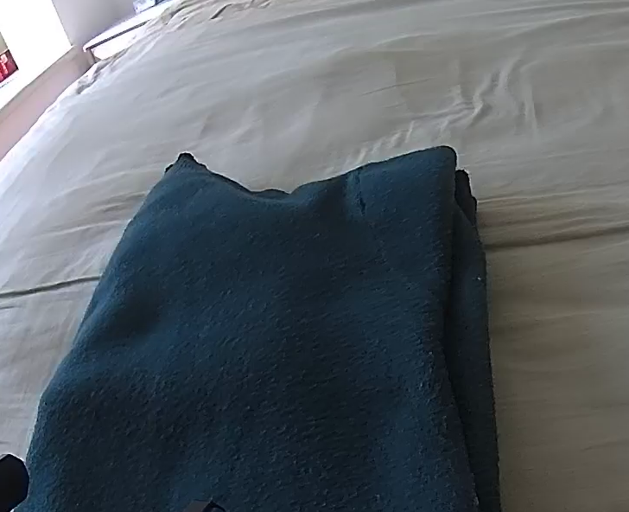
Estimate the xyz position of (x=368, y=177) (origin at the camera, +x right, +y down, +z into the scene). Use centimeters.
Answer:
(3.2, -4.9, 33.2)

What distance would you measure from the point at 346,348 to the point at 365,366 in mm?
14

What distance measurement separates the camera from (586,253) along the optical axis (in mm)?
280

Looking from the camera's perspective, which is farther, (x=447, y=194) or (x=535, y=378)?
(x=447, y=194)

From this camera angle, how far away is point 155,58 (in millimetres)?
944

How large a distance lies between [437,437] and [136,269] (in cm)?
21.2

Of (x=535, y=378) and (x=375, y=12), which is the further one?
(x=375, y=12)

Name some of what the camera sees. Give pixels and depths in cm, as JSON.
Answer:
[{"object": "dark green sweater", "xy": [284, 394], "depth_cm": 22.1}]

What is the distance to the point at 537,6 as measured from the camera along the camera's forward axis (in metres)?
0.638

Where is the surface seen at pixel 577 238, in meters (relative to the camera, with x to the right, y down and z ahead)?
(0.153, -0.014, 0.292)

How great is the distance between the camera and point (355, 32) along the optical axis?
2.290 feet

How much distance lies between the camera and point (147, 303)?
29.3cm

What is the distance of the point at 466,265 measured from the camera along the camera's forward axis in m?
0.262

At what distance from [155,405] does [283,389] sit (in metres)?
0.065

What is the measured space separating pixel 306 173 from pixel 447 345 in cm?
24.6

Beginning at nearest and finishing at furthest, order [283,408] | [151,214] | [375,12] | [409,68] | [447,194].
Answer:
[283,408] → [447,194] → [151,214] → [409,68] → [375,12]

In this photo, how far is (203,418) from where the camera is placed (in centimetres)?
22.5

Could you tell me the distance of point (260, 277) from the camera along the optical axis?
0.919 ft
